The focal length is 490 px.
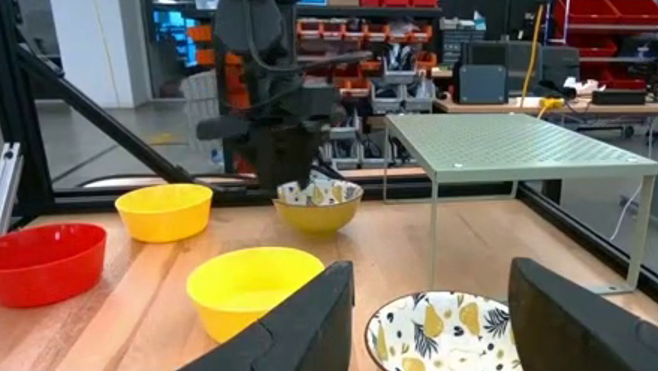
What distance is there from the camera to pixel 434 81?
254.9cm

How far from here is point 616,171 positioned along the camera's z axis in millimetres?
427

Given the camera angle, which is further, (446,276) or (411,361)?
(446,276)

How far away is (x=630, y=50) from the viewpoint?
3.305m

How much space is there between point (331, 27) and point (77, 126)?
340.2cm

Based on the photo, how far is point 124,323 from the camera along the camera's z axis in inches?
17.92

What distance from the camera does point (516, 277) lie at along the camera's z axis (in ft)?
0.315

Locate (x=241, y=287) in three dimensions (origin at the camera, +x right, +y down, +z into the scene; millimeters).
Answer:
(-85, 101, 487)

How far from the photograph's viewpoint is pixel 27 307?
0.487 meters

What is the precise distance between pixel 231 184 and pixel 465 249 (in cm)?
39.4

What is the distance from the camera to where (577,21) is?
3304mm

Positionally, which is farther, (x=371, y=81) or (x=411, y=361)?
(x=371, y=81)

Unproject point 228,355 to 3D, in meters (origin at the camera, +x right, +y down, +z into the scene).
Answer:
(-0.013, 0.022, 0.064)

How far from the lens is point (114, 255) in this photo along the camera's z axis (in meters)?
0.605

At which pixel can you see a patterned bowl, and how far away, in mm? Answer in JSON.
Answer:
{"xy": [446, 350], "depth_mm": 360}

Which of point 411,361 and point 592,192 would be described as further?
point 592,192

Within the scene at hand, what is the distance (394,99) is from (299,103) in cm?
186.1

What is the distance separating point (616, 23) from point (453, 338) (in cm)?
375.1
